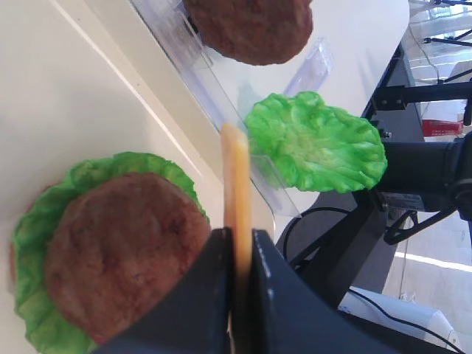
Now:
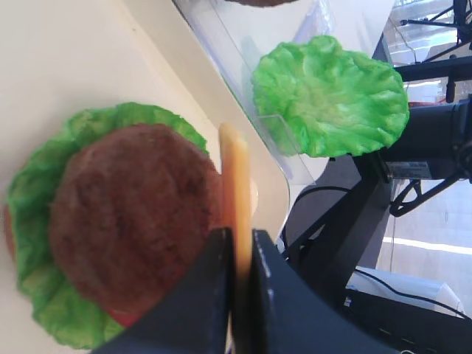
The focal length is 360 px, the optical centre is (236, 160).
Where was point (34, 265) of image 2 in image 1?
[30, 293]
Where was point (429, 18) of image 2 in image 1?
[455, 37]
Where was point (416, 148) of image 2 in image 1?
[410, 182]
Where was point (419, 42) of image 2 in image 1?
[444, 58]
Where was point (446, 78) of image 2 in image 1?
[465, 100]
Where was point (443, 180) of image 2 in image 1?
[438, 212]
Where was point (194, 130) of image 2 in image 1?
[183, 173]
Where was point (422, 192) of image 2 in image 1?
[419, 222]
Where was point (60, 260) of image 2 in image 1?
[52, 292]
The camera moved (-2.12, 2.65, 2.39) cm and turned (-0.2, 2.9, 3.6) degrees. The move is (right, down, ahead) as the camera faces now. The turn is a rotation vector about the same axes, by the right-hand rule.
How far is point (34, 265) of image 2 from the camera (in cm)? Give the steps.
Same point in image 1: (30, 293)
Lens distortion: small
Without the rotation = (30, 293) rotated by (0.2, -2.9, -3.6) degrees = (15, 309)
Shift in y = 309 − 265 = 44 px
Pixels from centre = 309 − 160 = 149 px
Depth = (focal length × move down − pixels from centre × move ahead) ÷ shift = (360 × 2.65 − 149 × 2.39) ÷ 44 = (954 − 356.11) ÷ 44 = 597.89 ÷ 44 = 13.6 cm
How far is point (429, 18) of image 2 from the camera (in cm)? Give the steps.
Same point in image 1: (455, 37)
Lens distortion: small
Without the rotation = (455, 37) rotated by (0.2, -2.9, -3.6) degrees = (423, 26)
Shift in y = 26 − 18 = 8 px, too small to triangulate
Estimated depth ≈ 251.8 cm
